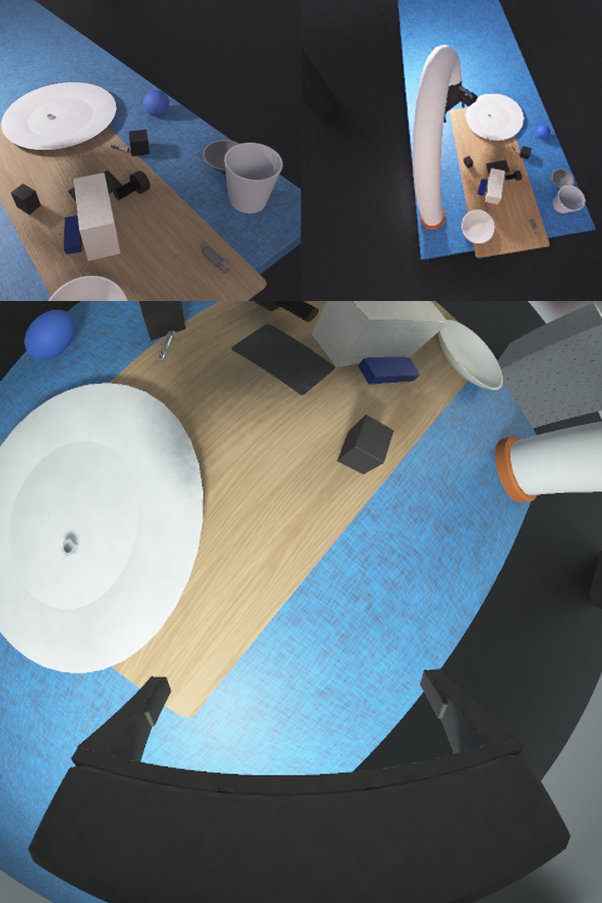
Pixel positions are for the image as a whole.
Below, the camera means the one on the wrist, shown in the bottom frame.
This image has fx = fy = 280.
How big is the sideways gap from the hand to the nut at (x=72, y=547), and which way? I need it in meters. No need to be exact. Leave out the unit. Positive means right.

-0.17

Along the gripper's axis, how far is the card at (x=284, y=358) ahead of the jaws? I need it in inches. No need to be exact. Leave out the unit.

7

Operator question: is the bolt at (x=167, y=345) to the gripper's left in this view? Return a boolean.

true

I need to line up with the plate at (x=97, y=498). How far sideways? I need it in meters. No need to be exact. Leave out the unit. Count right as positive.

-0.16

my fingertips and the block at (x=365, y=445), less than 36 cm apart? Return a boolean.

true

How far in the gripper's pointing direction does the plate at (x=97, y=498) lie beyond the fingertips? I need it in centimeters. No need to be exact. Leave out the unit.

11

